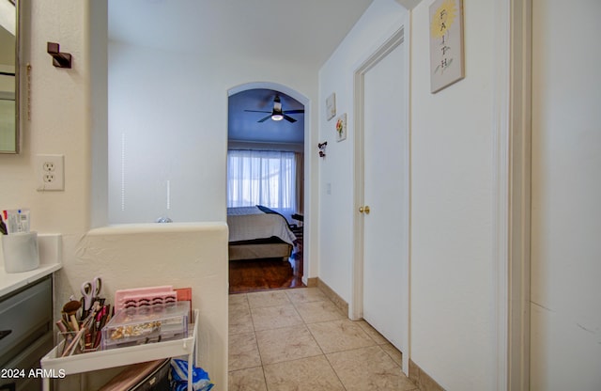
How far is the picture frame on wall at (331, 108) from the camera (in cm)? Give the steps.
Edges: (330, 94), (331, 119)
Real size parallel to the image plane ≈ 24.2 cm
Apparent size = sqrt((331 - 330)^2 + (119 - 94)^2) = 25 px
Focal length ≈ 260 px
Depth = focal length * real size / apparent size = 260 * 24.2 / 25 = 251.7 cm
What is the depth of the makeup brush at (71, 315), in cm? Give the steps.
Edges: (74, 299), (72, 330)
Real size parallel to the image plane ≈ 9.0 cm
Apparent size = sqrt((74 - 72)^2 + (330 - 299)^2) = 31 px
Depth = focal length * real size / apparent size = 260 * 9.0 / 31 = 75.5 cm
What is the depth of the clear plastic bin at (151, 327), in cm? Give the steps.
Edges: (101, 331), (190, 318)
Real size parallel to the image plane ≈ 27.5 cm
Apparent size = sqrt((190 - 101)^2 + (331 - 318)^2) = 90 px
Depth = focal length * real size / apparent size = 260 * 27.5 / 90 = 79.4 cm
